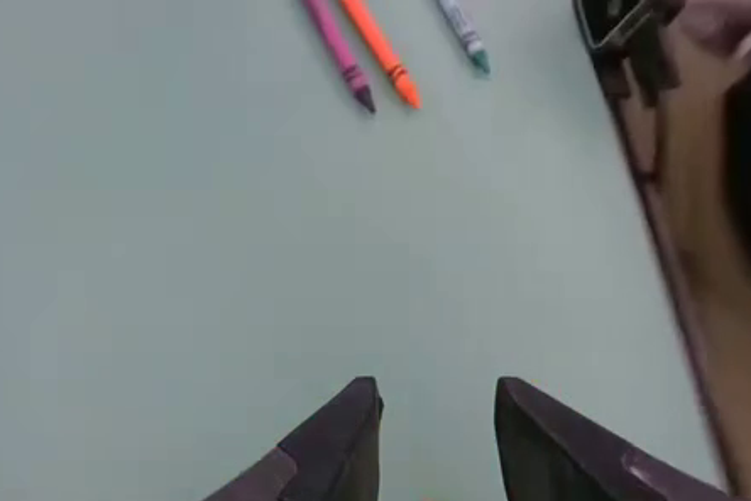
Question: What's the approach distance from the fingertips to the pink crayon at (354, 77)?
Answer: Approx. 19.1 cm

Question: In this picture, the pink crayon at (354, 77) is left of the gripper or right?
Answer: Left

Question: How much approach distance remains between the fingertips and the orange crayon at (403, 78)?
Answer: Approx. 19.4 cm

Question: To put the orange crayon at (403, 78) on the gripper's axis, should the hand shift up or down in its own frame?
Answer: Up

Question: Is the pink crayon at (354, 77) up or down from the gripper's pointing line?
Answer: Up

